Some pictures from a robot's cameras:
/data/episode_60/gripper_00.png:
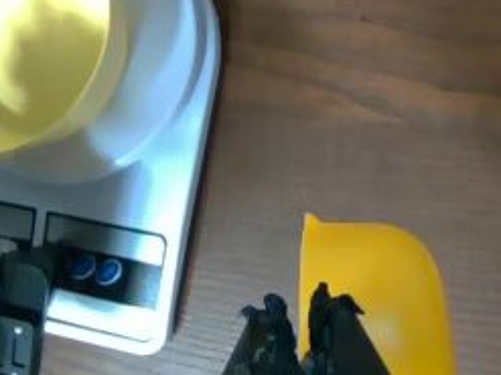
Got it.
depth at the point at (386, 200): 33.4 centimetres
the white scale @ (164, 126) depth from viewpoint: 32.8 centimetres
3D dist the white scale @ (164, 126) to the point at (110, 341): 11.3 centimetres
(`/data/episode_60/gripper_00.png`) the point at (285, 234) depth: 34.4 centimetres
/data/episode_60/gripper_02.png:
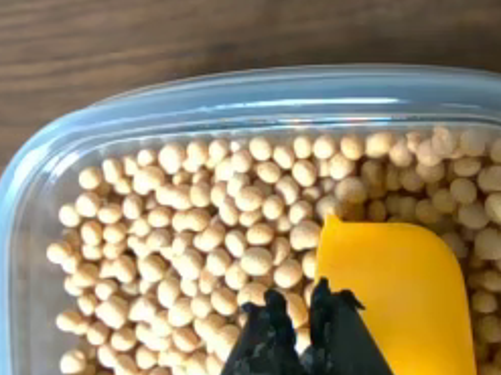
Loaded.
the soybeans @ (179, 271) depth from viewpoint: 17.6 centimetres
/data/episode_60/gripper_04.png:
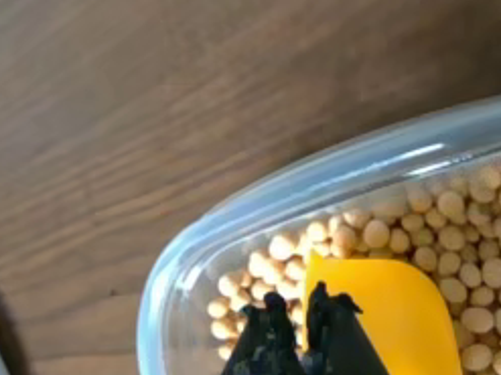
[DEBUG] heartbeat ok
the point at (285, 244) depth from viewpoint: 18.3 centimetres
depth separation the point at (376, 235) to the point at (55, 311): 15.0 centimetres
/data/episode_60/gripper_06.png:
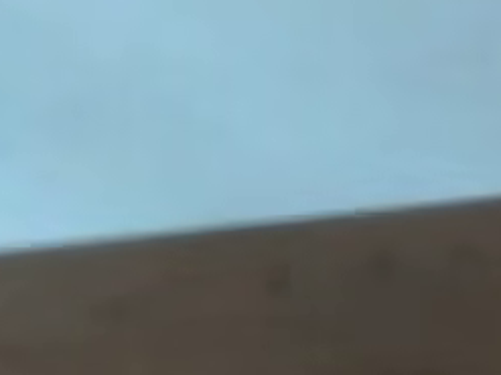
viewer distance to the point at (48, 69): 56.1 centimetres
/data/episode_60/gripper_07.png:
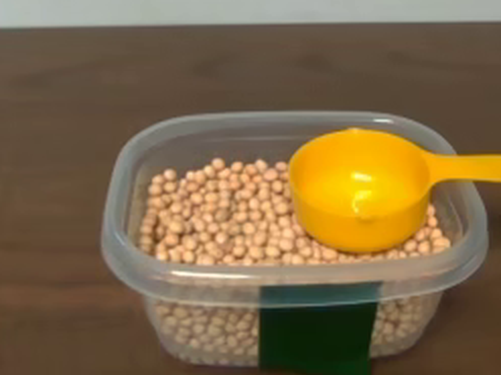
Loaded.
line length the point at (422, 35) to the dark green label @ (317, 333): 39.7 centimetres
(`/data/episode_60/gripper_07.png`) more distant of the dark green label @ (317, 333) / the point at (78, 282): the point at (78, 282)
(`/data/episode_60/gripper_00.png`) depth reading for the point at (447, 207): 32.7 centimetres
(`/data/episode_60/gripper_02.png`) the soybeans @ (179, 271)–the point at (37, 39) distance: 13.1 centimetres
